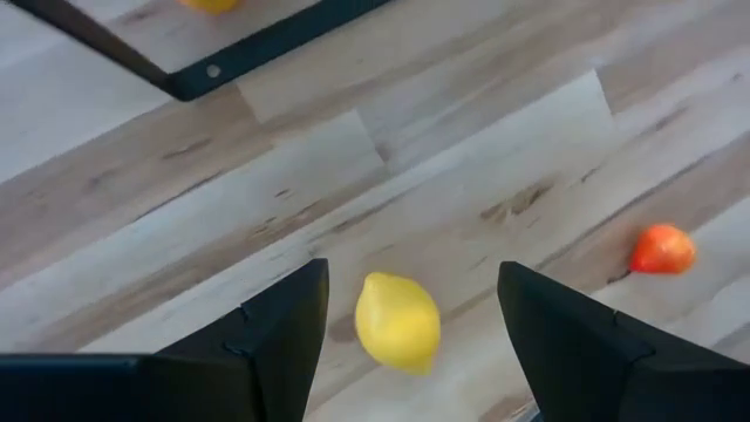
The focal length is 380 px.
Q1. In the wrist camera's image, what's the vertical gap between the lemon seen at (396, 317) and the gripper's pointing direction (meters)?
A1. Down 0.06 m

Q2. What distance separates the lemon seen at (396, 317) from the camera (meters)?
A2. ~0.19 m

